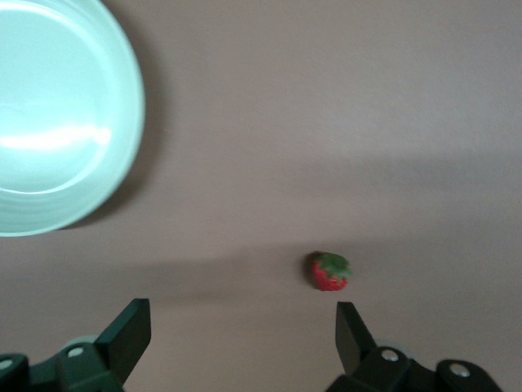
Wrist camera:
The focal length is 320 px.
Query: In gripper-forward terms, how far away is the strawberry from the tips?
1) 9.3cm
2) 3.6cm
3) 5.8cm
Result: 1
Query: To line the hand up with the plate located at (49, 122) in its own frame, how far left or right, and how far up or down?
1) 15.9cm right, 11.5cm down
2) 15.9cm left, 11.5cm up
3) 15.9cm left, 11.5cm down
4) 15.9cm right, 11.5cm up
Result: 2
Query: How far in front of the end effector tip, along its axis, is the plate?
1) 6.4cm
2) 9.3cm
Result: 2
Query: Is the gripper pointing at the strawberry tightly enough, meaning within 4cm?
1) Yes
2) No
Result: 2
